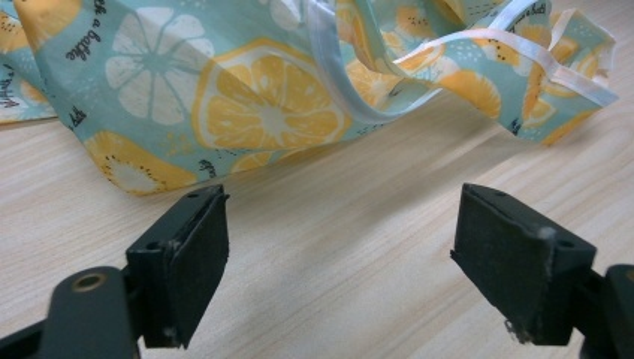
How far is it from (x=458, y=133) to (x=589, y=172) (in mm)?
70

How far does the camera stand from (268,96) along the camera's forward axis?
0.329ft

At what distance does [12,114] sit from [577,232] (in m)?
0.285

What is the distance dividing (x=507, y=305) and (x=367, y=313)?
0.061 meters

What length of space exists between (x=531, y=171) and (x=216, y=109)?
15.9cm

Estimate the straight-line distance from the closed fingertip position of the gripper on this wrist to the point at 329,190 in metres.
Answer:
0.042

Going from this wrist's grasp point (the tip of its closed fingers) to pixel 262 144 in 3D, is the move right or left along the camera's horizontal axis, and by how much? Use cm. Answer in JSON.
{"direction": "left", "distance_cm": 2.9}

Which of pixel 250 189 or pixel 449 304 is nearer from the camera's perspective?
pixel 449 304

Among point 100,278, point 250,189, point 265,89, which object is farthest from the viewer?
point 250,189

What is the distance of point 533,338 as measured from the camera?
69 millimetres

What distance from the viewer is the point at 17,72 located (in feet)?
0.577

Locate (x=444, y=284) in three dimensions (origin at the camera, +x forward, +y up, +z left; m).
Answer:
(0.134, -0.044, -0.053)

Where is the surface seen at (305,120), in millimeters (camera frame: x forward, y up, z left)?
(105, 19, 4)

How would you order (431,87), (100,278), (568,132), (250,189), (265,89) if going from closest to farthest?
(100,278), (265,89), (431,87), (250,189), (568,132)

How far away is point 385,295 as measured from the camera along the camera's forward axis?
130 mm

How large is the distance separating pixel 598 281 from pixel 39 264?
0.179 meters

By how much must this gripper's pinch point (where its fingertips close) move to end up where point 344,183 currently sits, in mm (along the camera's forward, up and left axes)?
(44, 6, -4)

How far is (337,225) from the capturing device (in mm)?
146

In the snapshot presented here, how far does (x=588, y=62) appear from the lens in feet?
0.650

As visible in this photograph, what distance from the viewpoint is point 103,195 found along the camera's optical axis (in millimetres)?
147

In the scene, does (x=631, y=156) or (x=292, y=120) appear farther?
(x=631, y=156)

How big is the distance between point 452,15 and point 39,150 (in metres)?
0.261

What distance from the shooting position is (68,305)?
0.182 ft

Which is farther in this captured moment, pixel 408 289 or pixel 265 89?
pixel 408 289

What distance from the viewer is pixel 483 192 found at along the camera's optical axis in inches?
3.46

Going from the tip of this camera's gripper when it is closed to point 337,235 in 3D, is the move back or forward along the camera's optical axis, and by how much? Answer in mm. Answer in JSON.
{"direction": "forward", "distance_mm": 30}

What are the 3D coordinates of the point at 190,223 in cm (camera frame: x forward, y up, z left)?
(7.6, -1.0, 3.0)
